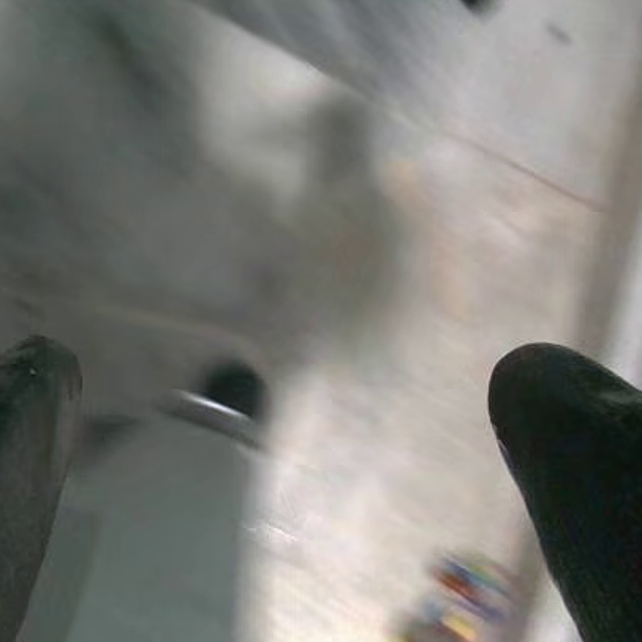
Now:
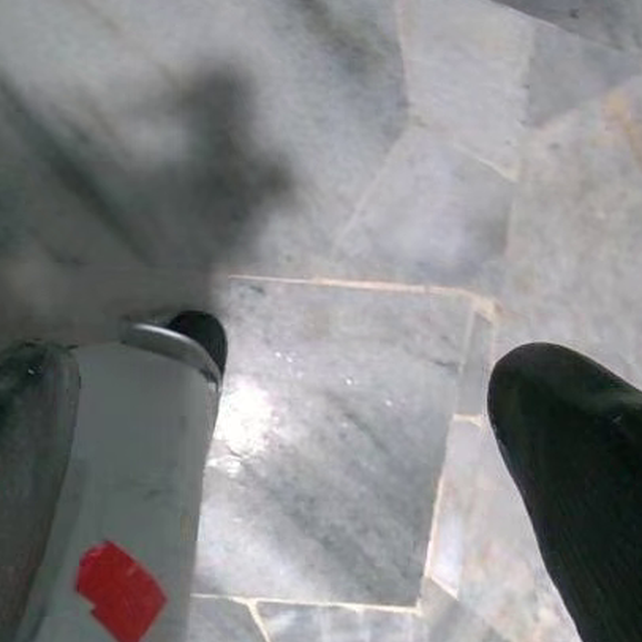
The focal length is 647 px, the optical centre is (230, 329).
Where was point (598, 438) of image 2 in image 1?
on the gripper
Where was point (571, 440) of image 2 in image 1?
on the gripper
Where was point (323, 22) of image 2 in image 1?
[122, 41]
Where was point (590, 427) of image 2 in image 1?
on the gripper
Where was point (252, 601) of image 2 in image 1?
out of view
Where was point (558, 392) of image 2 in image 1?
on the gripper
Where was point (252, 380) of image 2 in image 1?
hidden
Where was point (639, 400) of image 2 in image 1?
on the gripper
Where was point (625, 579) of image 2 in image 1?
on the gripper
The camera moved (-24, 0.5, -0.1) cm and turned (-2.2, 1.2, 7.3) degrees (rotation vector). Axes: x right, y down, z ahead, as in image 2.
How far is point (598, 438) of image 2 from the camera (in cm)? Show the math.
In image 1: it moves with the camera, so can't triangulate
Depth ≈ 7.3 cm
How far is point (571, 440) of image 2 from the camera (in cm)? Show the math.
In image 1: it moves with the camera, so can't triangulate
Depth ≈ 7.9 cm
